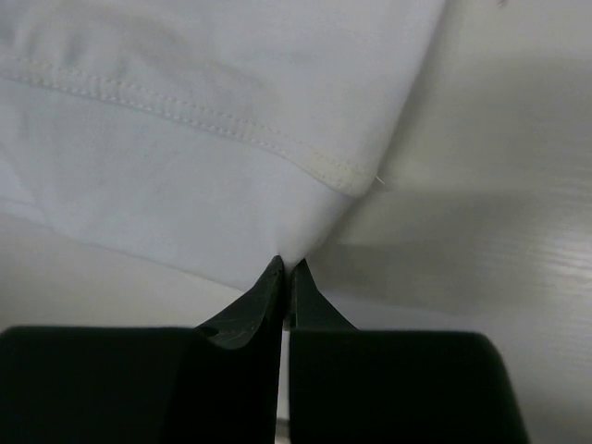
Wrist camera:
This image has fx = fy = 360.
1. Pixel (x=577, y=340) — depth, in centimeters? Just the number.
14.9
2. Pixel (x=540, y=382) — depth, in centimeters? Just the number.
15.8
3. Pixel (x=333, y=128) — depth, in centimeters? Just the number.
13.6
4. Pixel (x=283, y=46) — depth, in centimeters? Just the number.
13.3
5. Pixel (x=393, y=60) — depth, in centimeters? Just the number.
12.6
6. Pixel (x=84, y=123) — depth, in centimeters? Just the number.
15.4
